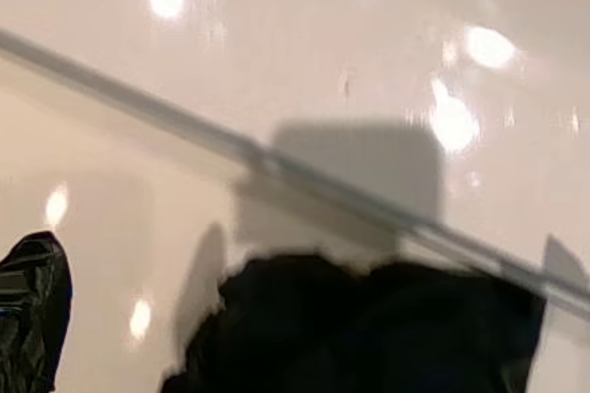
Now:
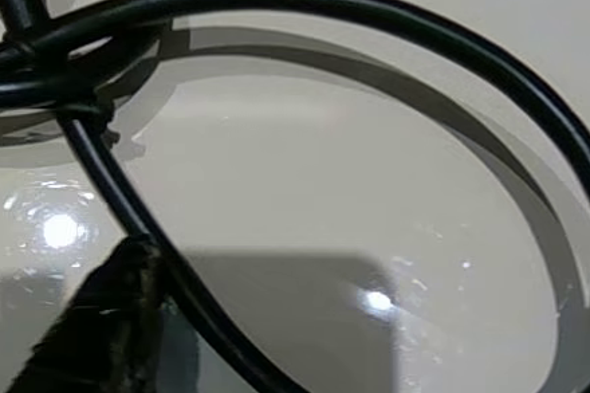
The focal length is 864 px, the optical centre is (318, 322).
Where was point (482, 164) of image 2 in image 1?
out of view
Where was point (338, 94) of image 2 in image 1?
out of view
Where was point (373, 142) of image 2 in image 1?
out of view
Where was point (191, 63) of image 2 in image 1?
out of view
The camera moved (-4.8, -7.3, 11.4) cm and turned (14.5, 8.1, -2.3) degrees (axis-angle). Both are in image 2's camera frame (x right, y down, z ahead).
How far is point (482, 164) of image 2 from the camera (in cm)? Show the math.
Same point in image 1: out of view, so can't triangulate
Depth ≈ 13.3 cm
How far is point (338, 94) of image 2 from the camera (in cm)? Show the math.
Same point in image 1: out of view, so can't triangulate
Depth ≈ 13.2 cm
